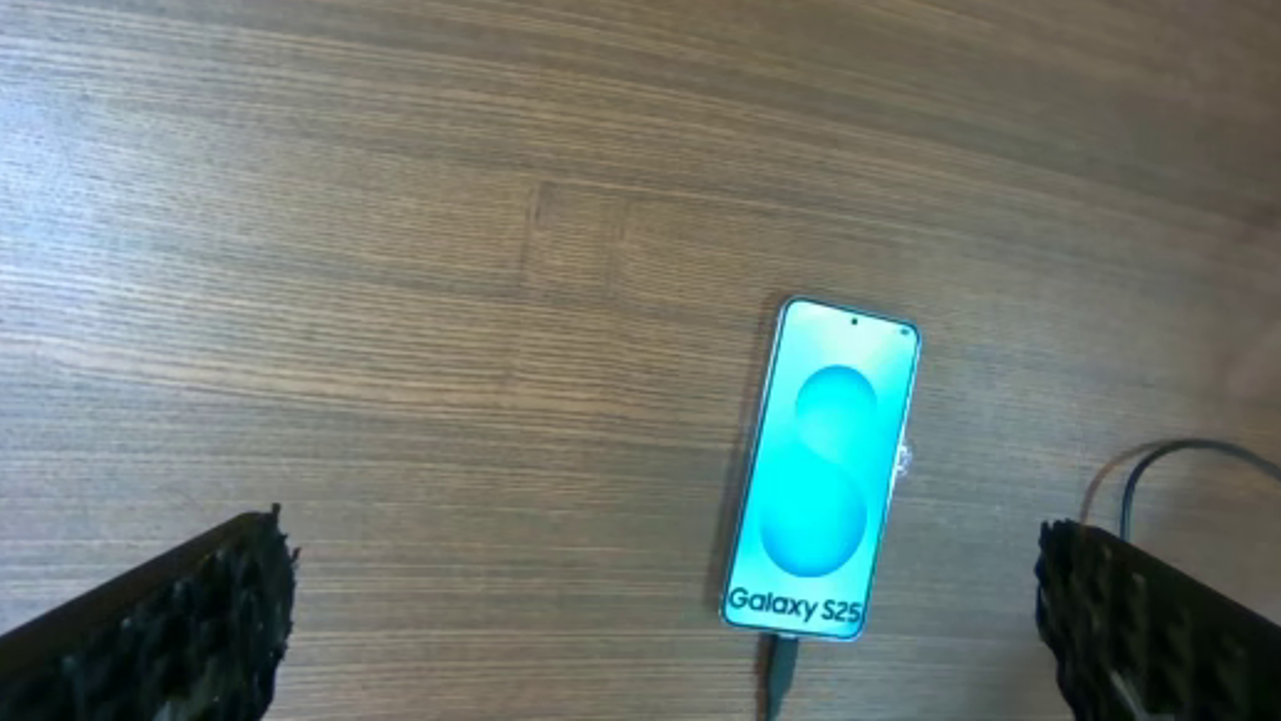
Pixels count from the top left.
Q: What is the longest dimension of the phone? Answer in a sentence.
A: I'd say 14.5cm.
